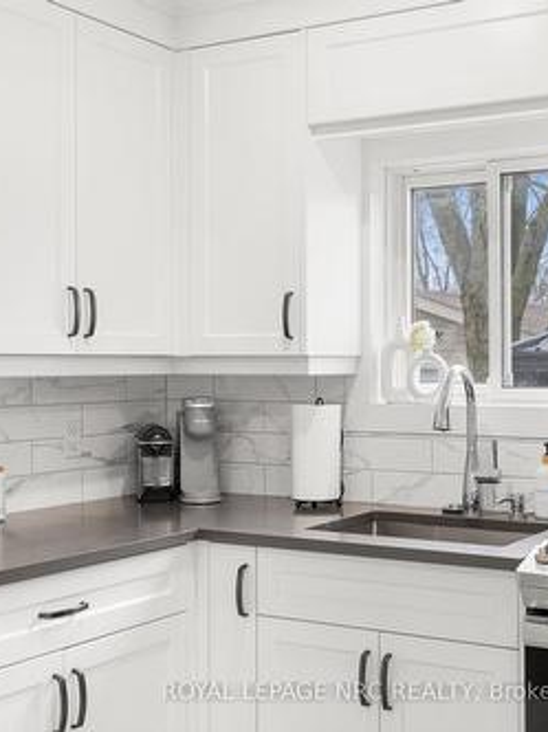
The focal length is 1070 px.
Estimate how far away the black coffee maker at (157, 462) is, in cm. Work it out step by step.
Opposite edges: (154, 423), (156, 501)
Physical span ≈ 23.5 cm
Span in pixels = √((156 - 154)² + (501 - 423)²) = 78 px
Depth = focal length · physical span / span in pixels = 1070 · 23.5 / 78 = 322.4 cm
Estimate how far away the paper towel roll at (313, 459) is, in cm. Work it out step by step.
Opposite edges: (317, 403), (316, 503)
Physical span ≈ 28.3 cm
Span in pixels = √((317 - 316)² + (503 - 403)²) = 100 px
Depth = focal length · physical span / span in pixels = 1070 · 28.3 / 100 = 302.8 cm
